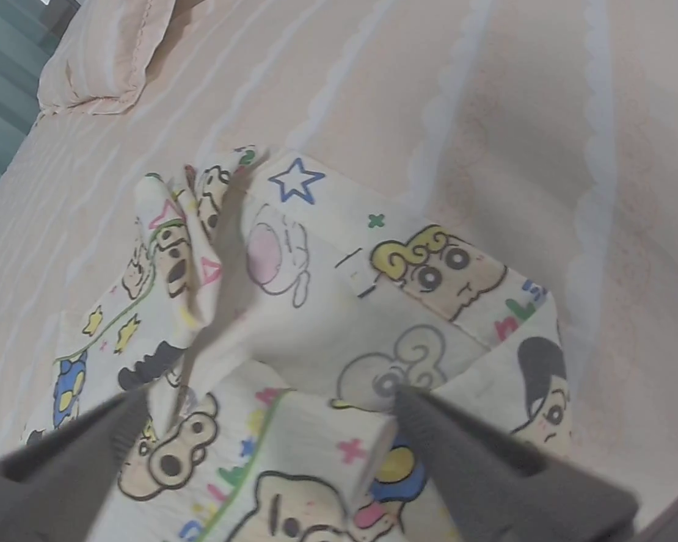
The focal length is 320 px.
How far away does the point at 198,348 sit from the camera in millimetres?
148

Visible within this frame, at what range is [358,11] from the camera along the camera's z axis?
208 mm

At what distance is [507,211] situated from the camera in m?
0.12

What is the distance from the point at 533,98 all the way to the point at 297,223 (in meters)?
0.14

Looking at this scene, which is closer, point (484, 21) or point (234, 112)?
point (484, 21)

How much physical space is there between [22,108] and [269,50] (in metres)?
1.49

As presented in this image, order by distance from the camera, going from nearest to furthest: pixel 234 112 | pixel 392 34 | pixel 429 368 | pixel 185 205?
pixel 429 368 → pixel 185 205 → pixel 392 34 → pixel 234 112

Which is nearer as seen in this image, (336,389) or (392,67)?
(336,389)

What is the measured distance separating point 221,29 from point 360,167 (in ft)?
0.98

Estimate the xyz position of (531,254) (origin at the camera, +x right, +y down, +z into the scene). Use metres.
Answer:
(0.074, -0.005, 0.116)

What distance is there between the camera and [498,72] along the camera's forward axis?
0.15 m

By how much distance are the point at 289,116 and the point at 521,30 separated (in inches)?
6.19

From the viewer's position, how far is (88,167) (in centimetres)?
28.1

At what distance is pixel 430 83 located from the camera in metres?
0.16

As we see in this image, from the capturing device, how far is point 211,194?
140mm

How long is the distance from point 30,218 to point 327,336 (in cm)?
48.1

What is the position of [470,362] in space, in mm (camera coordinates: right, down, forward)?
(47, 32, 111)

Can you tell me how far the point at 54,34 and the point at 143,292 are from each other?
5.193 feet

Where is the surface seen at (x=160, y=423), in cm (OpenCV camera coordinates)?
(-8.7, 8.2, 13.9)

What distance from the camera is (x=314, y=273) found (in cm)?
14.2

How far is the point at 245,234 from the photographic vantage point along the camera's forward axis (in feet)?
0.53

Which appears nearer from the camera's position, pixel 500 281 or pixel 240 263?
pixel 500 281

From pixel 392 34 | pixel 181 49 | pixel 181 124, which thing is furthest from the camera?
pixel 181 49
